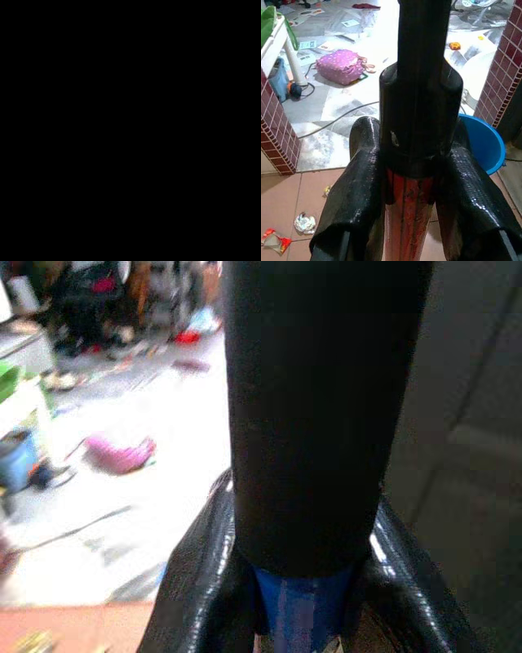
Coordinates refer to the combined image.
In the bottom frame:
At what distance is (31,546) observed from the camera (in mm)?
1074

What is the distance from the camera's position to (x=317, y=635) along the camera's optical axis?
0.067m

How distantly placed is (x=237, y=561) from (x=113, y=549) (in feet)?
3.806

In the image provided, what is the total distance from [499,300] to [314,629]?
0.610 meters

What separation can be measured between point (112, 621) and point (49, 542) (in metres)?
0.396

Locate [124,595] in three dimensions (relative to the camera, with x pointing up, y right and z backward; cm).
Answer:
(-40.5, -39.3, -95.0)

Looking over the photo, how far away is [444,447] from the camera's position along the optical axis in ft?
2.101

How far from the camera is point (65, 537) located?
110.7 cm

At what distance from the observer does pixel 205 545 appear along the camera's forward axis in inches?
2.46

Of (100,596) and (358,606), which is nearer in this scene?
(358,606)

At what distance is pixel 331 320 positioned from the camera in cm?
6.1

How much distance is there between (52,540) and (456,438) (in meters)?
1.201

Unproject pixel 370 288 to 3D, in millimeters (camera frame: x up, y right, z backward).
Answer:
(29, 20, -59)

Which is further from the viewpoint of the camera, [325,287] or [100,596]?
[100,596]

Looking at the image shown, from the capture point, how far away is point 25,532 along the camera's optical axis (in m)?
1.117

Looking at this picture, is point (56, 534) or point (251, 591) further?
point (56, 534)

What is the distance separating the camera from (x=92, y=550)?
42.18 inches

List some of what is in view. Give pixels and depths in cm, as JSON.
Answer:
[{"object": "blue handle", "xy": [298, 613], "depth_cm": 6.4}]
